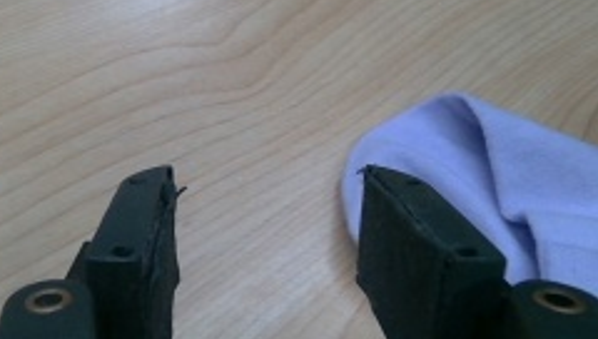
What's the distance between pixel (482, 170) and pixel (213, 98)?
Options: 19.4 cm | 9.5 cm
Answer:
9.5 cm
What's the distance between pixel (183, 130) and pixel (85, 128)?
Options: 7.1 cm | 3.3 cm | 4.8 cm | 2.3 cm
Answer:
3.3 cm
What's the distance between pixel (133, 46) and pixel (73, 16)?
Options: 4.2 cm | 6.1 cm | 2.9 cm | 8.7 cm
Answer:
2.9 cm
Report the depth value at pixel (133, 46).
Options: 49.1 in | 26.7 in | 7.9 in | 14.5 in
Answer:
7.9 in
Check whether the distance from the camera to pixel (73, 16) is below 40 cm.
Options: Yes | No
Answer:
Yes
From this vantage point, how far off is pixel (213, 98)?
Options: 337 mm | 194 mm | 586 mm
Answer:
194 mm
